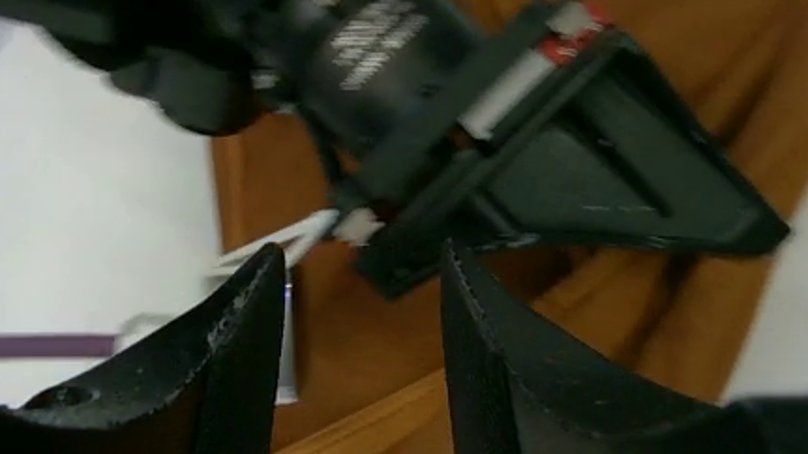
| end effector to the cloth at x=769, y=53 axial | 11.1 centimeters. |
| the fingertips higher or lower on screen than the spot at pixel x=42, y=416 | Higher. |
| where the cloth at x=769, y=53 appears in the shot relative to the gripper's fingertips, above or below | Above. |
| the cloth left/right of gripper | Right. |
